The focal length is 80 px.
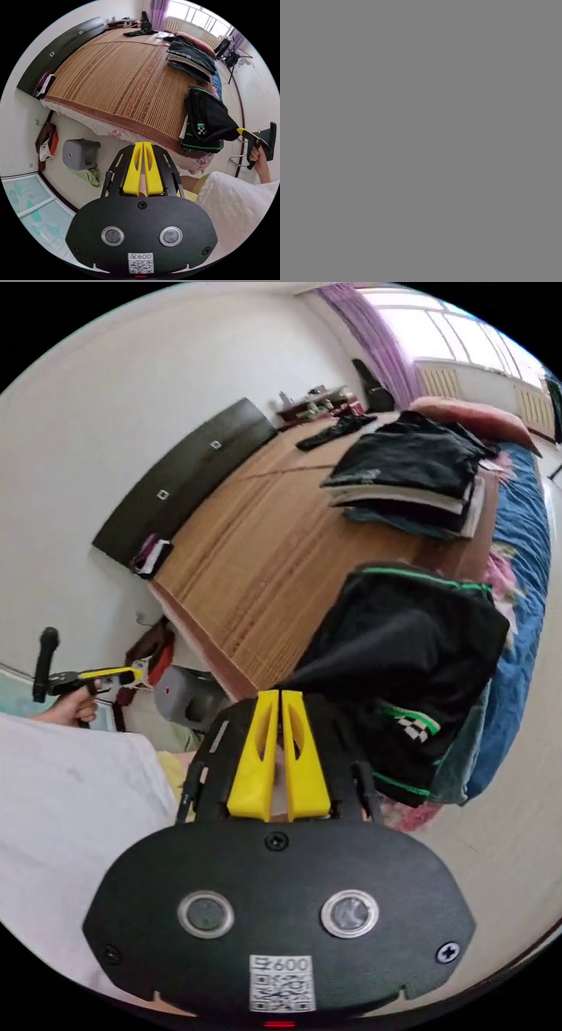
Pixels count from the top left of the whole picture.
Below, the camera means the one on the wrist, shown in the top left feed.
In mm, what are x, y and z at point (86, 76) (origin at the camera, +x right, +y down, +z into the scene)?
(-462, -550, 467)

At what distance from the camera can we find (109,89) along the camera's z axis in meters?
0.44

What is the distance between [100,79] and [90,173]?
0.99m

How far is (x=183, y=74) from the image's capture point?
0.41 metres

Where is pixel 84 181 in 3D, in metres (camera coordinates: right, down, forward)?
(-0.792, 0.548, 0.913)

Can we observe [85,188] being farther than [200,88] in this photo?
Yes

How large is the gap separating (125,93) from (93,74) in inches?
15.55

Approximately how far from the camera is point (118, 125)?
0.39 m

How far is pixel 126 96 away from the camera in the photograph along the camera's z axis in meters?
0.41

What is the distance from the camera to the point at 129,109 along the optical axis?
1.292 ft

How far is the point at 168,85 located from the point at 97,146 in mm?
956

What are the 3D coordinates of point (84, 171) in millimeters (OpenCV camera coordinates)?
(-737, 377, 871)

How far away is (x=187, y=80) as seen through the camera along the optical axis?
1.343 ft

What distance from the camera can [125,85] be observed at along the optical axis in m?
0.43

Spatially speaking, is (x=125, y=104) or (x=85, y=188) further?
(x=85, y=188)

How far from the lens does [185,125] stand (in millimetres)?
357

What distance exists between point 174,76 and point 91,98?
56.9 cm

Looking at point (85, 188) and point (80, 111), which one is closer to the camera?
point (80, 111)

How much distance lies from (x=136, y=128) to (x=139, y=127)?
0.54 inches

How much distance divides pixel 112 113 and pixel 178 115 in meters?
0.34

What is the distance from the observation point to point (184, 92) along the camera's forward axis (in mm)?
402
